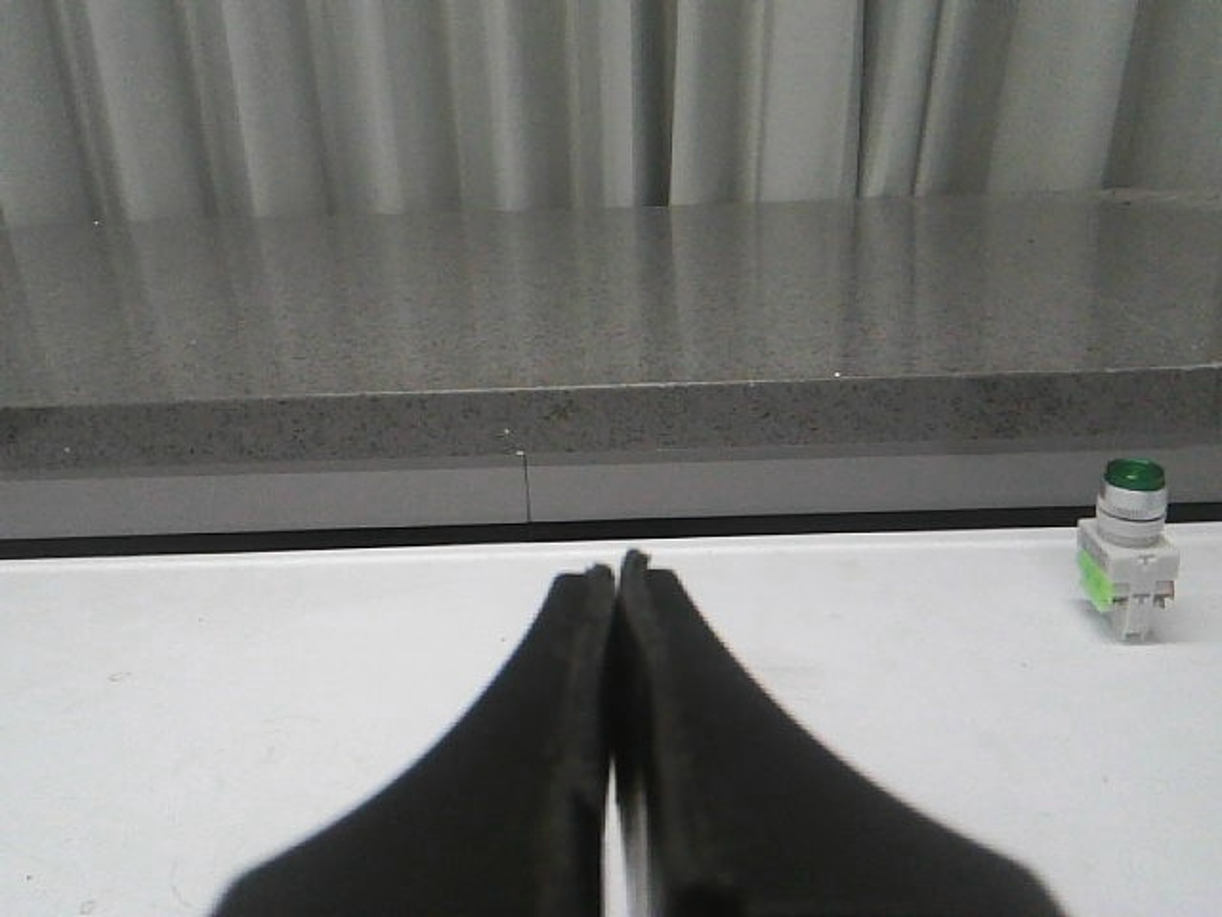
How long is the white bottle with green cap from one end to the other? 8.3 centimeters
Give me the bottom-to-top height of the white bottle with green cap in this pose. 8.1 centimeters
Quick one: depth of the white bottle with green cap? 41.8 centimeters
